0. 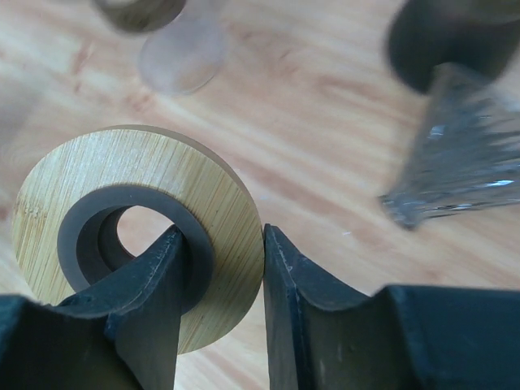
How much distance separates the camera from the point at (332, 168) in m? 0.28
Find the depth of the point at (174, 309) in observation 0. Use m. 0.11
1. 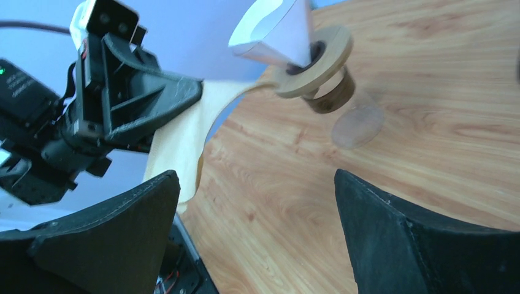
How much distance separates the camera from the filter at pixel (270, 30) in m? 0.26
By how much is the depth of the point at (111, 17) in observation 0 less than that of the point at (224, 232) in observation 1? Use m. 0.25
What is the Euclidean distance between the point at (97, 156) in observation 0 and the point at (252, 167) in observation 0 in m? 0.18
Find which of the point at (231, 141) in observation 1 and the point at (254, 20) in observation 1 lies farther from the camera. point at (231, 141) in observation 1
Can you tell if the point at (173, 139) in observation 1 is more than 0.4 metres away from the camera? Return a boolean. False
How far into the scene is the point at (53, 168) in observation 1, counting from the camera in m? 0.28
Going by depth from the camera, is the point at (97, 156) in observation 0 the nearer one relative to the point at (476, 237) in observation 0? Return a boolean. True
